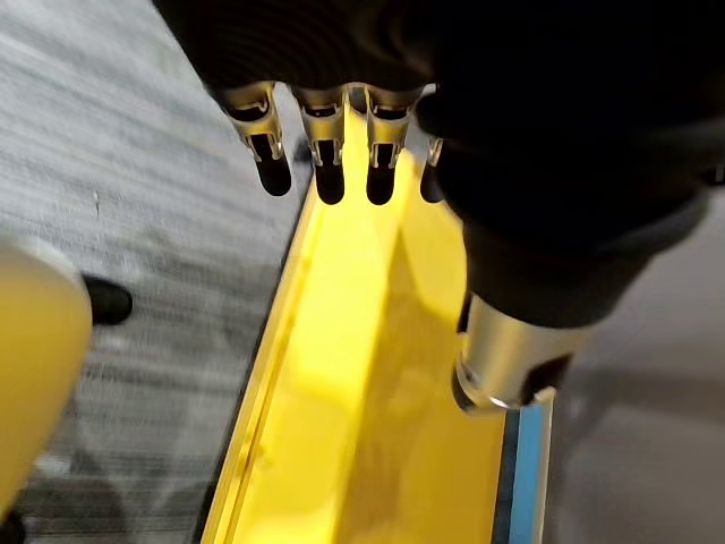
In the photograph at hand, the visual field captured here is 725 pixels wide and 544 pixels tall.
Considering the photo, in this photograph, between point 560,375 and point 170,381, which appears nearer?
point 560,375

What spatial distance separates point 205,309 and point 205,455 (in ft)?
0.753

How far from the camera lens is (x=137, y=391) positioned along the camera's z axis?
51.0 centimetres

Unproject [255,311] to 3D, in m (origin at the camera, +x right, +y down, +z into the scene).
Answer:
(-0.204, 0.051, 0.596)

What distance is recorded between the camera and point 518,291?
7.3 cm

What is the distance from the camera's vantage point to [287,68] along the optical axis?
0.220ft

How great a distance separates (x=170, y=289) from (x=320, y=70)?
1.877 feet

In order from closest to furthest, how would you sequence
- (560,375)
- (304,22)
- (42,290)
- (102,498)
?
(304,22) → (560,375) → (42,290) → (102,498)

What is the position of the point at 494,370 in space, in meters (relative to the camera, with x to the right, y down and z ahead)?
(0.035, 0.025, 0.097)

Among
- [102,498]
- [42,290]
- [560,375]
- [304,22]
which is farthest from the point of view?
[102,498]

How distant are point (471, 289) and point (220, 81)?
7.1cm

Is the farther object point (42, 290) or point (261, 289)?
point (261, 289)

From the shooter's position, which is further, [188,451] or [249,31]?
[188,451]

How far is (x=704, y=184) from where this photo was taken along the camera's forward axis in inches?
1.83

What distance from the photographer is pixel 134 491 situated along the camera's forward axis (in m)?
0.500

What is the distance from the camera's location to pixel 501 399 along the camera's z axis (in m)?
0.106

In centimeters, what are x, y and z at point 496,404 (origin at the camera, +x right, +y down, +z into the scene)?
(4.0, 3.9, 10.9)

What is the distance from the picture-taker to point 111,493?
490 millimetres

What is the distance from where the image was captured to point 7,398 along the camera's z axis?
0.112 meters

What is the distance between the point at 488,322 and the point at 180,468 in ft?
2.011

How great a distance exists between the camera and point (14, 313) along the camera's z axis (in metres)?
0.118

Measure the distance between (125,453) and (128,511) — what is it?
0.085 metres

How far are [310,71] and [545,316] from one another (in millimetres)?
70
